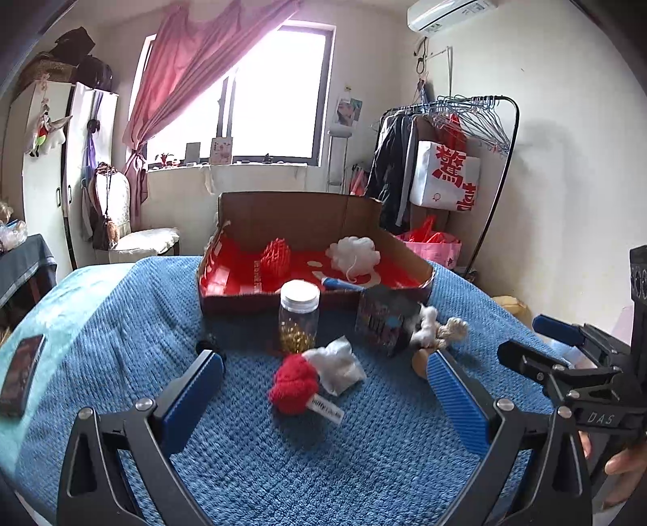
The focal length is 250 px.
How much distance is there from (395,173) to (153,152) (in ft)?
6.511

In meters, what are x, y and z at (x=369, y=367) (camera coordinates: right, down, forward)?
(0.052, 0.099, 0.273)

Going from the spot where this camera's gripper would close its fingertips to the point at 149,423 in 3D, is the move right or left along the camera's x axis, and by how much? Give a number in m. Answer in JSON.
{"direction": "left", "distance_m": 0.055}

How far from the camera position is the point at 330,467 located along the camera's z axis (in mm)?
158

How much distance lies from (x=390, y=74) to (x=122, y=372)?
96.75 inches

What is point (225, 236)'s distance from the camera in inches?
20.12

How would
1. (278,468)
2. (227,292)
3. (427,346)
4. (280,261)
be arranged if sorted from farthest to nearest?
(280,261) > (227,292) > (427,346) > (278,468)

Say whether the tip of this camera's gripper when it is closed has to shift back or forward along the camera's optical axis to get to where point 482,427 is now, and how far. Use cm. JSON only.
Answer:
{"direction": "back", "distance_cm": 7.4}

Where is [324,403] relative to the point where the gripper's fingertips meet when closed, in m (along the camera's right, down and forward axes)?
(0.001, 0.069, 0.062)

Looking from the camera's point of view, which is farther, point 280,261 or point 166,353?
point 280,261

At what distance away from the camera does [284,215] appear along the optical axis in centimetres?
53.4

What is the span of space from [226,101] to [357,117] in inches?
43.62

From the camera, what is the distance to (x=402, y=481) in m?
0.144

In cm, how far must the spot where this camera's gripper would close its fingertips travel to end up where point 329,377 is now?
12.2

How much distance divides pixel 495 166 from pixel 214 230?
2006mm

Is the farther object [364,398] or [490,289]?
[490,289]

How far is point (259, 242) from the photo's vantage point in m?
0.547

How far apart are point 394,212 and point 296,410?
1164 mm

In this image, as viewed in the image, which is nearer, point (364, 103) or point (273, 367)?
point (273, 367)

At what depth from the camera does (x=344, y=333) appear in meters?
0.324

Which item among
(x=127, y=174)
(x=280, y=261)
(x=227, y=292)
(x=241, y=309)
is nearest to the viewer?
(x=241, y=309)

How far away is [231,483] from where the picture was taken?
0.430ft

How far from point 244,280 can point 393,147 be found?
1105 mm

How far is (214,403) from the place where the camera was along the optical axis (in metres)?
0.200

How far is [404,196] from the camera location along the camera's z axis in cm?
114.7

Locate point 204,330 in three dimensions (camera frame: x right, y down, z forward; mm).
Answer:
(-156, 64, 291)

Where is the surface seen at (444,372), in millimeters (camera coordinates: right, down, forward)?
(50, 38, 91)
